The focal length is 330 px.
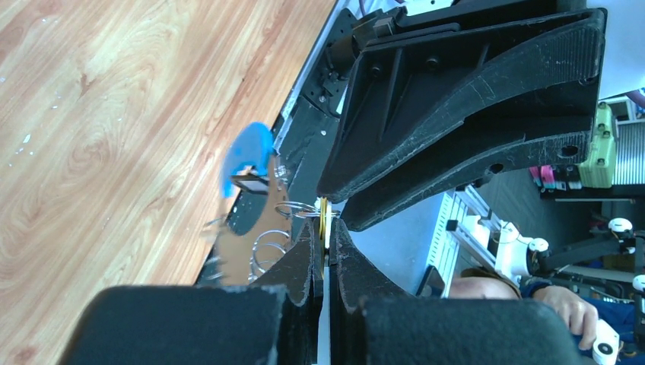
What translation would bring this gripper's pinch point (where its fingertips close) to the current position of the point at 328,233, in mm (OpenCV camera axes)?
(1, 0, -28)

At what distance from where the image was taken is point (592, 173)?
3.466 metres

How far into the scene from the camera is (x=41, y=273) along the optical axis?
30.6cm

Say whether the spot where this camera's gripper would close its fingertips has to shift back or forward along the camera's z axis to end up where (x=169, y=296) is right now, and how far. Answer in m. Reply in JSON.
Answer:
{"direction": "back", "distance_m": 0.117}

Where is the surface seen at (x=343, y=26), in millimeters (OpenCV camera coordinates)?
(26, -275, 568)

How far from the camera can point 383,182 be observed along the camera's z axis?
17.1 centimetres

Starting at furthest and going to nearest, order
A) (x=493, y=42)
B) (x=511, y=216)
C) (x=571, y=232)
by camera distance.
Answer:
(x=571, y=232)
(x=511, y=216)
(x=493, y=42)

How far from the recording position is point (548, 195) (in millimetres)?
3923

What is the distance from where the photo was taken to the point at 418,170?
0.544 ft

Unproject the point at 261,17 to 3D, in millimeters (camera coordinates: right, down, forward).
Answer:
(-97, -243, 473)

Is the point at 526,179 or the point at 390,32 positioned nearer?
the point at 390,32

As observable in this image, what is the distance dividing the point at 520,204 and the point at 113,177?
389.3 centimetres

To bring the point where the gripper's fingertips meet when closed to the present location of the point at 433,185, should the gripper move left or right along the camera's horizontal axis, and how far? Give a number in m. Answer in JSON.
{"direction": "right", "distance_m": 0.054}

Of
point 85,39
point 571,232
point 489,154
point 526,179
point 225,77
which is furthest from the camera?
point 571,232

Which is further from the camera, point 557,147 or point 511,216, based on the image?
point 511,216

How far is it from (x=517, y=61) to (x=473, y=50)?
0.023 metres

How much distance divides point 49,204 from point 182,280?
0.156 meters

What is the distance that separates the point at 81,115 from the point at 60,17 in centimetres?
9.6

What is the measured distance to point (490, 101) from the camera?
5.34 inches

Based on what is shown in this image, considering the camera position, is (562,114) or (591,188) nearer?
(562,114)

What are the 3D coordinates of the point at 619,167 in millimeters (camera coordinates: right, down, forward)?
(3141, -193, 3506)

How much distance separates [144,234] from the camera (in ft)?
1.197

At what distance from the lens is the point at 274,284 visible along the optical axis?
77 mm

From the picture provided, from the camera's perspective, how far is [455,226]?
79.3cm

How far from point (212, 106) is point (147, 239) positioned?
7.11 inches

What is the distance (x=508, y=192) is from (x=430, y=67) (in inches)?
140.72

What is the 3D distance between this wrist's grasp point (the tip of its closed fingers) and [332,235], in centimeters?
3.0
